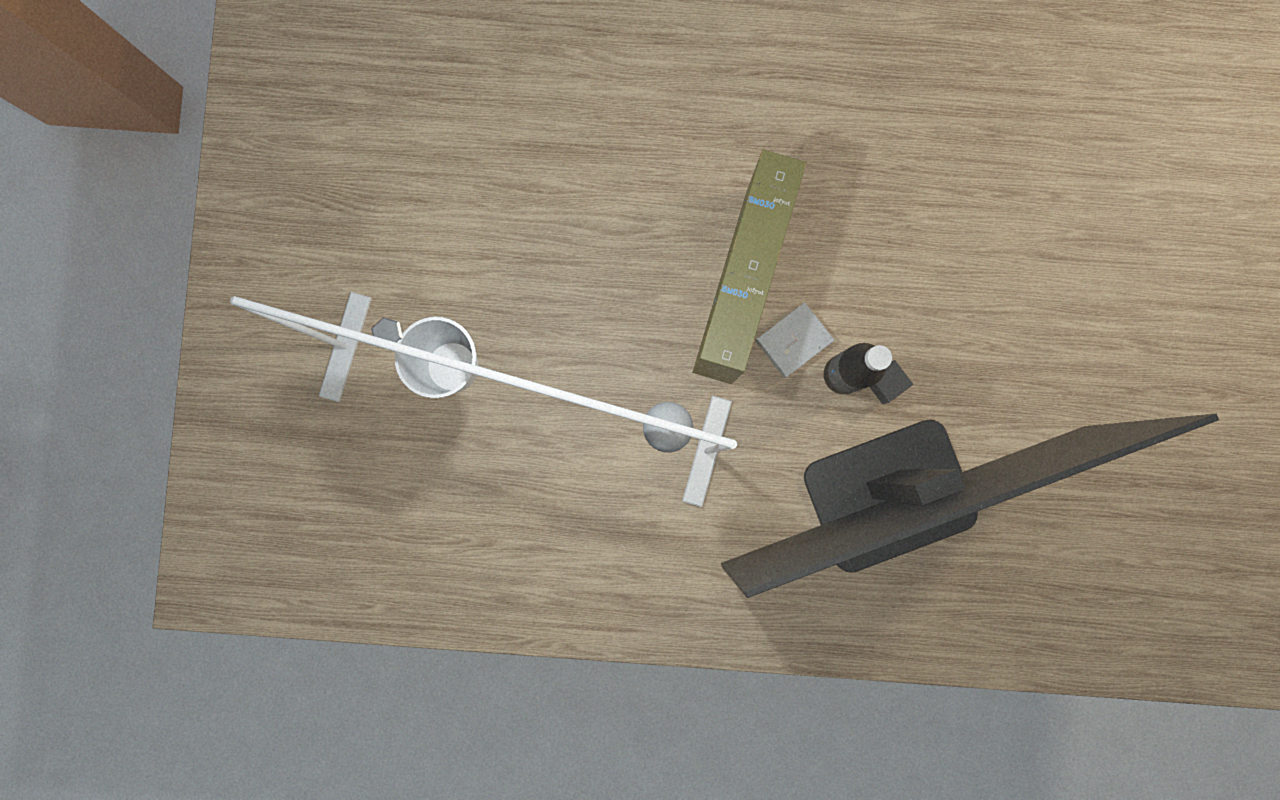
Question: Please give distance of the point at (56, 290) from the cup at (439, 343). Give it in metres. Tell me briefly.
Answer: The distance is about 1.52 metres.

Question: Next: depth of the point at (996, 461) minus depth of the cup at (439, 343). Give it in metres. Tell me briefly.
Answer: Roughly 0.19 metres farther from the camera.

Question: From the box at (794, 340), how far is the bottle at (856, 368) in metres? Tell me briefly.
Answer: Looks like 0.16 metres.

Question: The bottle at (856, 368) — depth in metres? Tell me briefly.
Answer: 1.36 metres, roughly.

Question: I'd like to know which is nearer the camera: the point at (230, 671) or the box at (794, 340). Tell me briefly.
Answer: Pretty sure it's the box at (794, 340).

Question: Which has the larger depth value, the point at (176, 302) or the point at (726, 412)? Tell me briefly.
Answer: The point at (176, 302) is deeper.

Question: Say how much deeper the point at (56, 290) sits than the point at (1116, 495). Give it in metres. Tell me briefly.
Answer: Just about 0.78 metres.

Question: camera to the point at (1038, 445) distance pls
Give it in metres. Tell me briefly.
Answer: Estimated at 1.41 metres.

